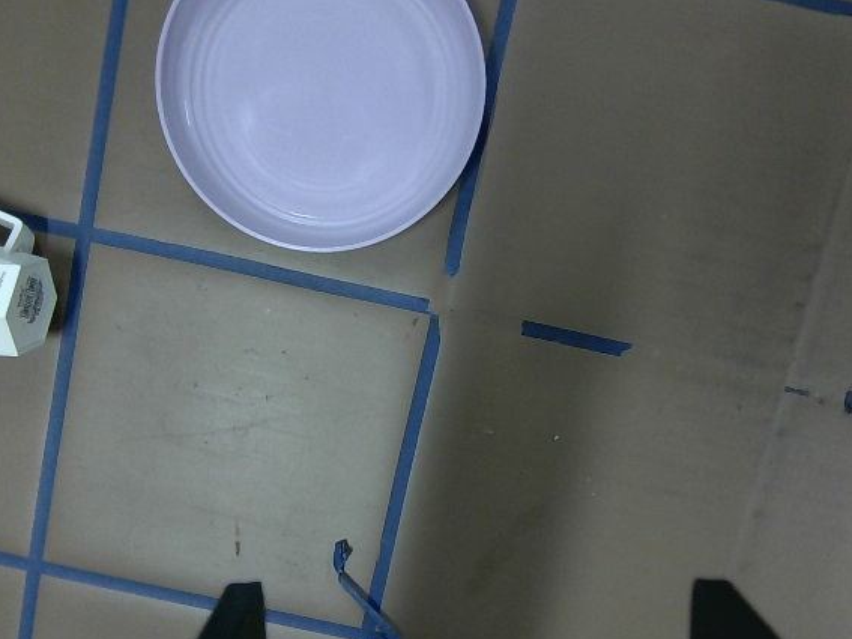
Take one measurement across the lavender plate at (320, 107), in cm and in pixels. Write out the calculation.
Physical size ≈ 19.8 cm
Opposite edges: (158, 113), (483, 113)
Apparent size = 483 - 158 = 325 px
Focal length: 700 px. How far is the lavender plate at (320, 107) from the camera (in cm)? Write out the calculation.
Distance = focal length × physical size / apparent size = 700 × 19.8 / 325 = 42.6 cm
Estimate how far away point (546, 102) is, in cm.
44.3
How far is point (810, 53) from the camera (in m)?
0.438
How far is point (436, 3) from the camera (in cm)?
42.0
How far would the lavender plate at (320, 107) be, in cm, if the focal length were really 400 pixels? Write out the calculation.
Distance = focal length × physical size / apparent size = 400 × 19.8 / 325 = 24.4 cm
